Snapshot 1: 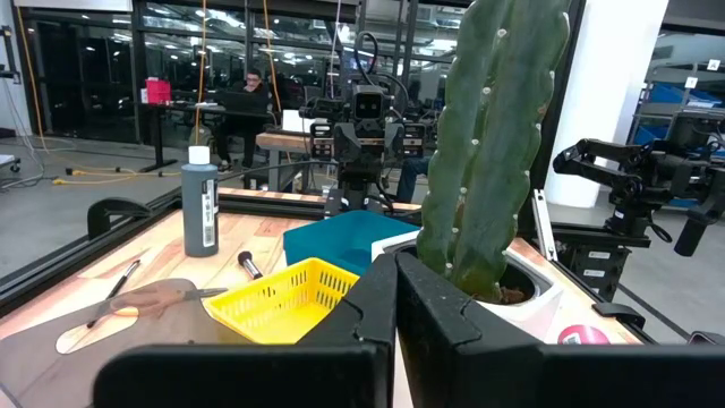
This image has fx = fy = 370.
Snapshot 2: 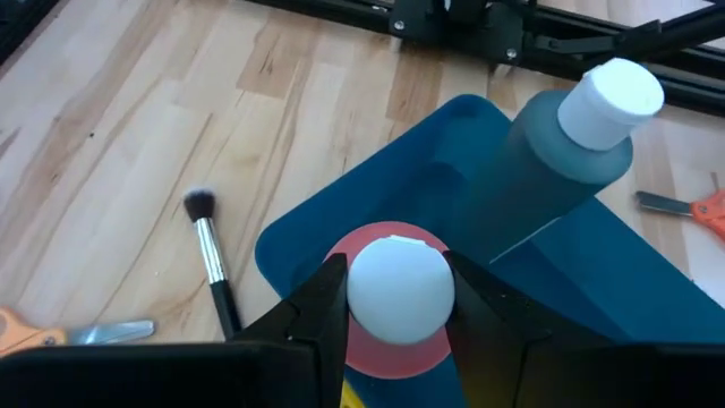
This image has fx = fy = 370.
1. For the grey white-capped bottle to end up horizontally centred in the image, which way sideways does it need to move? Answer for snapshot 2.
Left
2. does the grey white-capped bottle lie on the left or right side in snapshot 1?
Left
